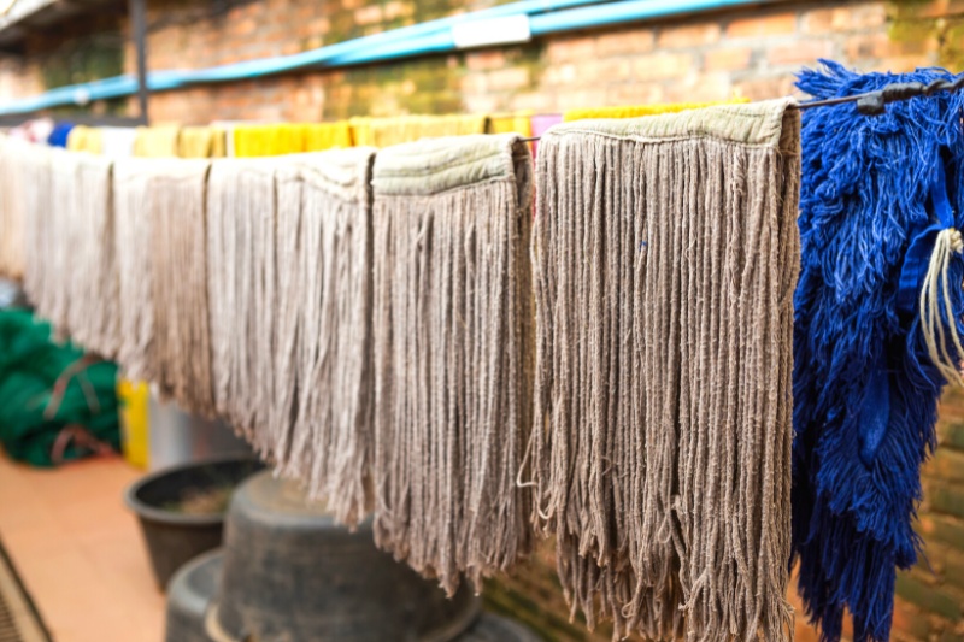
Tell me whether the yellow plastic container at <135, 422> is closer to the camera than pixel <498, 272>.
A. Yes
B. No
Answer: B
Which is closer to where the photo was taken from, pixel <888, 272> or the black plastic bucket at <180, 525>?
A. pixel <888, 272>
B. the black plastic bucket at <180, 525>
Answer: A
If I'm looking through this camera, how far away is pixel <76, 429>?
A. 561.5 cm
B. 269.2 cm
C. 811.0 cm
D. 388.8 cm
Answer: D
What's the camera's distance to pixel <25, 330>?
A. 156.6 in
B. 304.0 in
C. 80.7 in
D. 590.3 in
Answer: A
